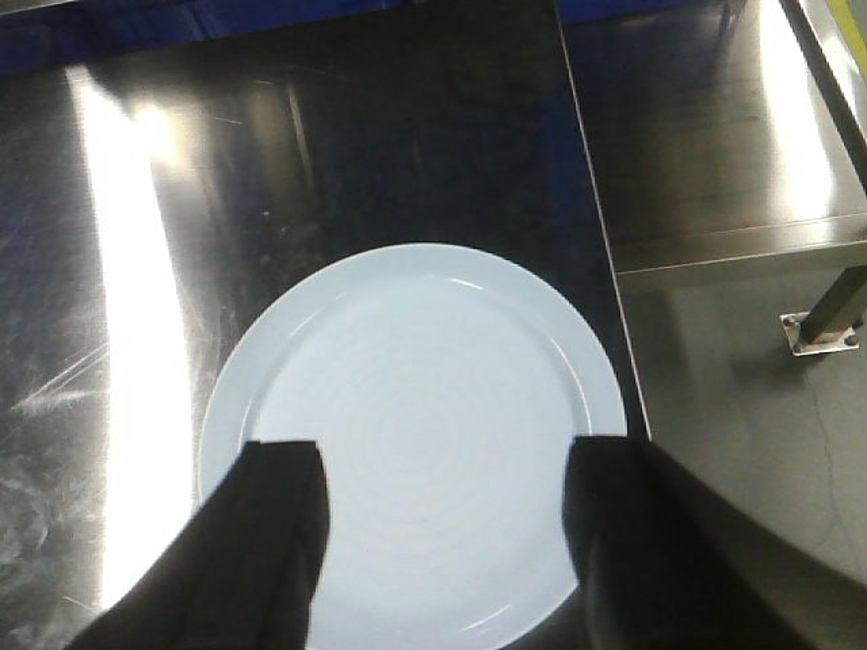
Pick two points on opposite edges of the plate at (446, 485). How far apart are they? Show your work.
True size: about 18.4 cm
Endpoints: (306, 279), (540, 621)
Apparent size = sqrt((540 - 306)^2 + (621 - 279)^2) = 414 px
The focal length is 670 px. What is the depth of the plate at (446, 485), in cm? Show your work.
Distance from the camera = focal length * true size / apparent size = 670 * 18.4 / 414 = 29.8 cm
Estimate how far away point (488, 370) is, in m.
0.314
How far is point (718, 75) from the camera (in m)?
0.943
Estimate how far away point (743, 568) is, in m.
0.074
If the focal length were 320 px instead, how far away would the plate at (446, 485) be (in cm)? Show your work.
Distance from the camera = focal length * true size / apparent size = 320 * 18.4 / 414 = 14.2 cm
